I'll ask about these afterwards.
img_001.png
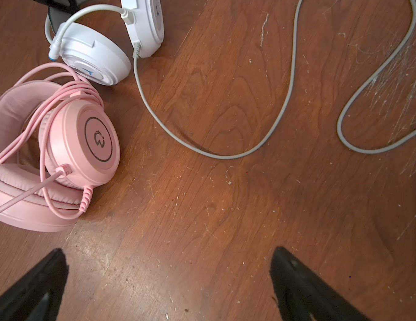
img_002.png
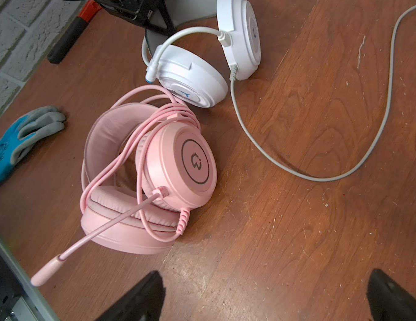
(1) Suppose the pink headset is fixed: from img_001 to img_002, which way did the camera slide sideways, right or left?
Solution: left
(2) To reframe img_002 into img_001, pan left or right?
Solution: right
